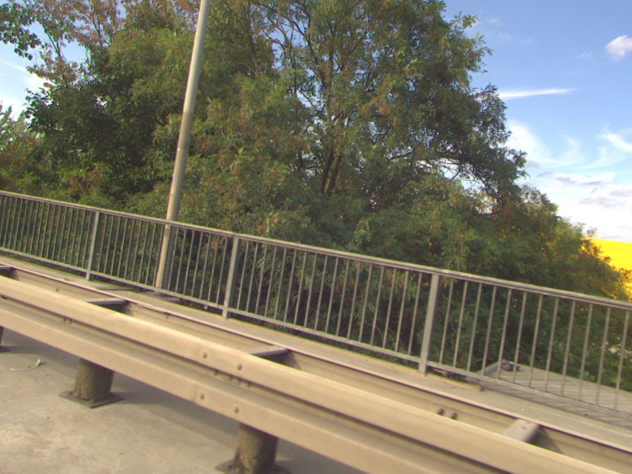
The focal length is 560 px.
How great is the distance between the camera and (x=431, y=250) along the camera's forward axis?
10.1 meters

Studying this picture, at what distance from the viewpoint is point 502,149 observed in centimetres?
1325

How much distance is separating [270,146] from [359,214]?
212 centimetres

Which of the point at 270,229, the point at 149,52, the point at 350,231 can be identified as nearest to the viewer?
the point at 270,229

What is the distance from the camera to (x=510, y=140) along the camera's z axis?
14534 millimetres

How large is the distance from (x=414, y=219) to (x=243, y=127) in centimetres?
344

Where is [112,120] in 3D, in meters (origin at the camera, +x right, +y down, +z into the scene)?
(-5.07, -2.82, 14.27)

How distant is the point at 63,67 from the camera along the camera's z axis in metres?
16.1

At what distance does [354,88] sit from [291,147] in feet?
10.6

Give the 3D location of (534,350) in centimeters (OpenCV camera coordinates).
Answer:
(462, 230, 1167)

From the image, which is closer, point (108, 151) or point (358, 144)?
point (358, 144)

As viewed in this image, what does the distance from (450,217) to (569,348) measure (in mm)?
4352

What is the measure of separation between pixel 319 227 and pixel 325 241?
0.69 ft

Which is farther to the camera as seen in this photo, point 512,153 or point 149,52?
point 512,153

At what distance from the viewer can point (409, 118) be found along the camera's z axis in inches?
409

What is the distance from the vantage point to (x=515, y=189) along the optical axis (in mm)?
12723

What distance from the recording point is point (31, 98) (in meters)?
14.7

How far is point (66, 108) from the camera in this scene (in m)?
13.8

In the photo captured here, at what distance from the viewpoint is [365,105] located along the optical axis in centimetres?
1090

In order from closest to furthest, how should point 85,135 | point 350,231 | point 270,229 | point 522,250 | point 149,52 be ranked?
1. point 270,229
2. point 350,231
3. point 149,52
4. point 522,250
5. point 85,135

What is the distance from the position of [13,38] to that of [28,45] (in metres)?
0.97

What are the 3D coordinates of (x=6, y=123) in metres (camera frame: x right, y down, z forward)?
(-30.31, -10.82, 56.61)

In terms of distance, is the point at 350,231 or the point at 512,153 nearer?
the point at 350,231
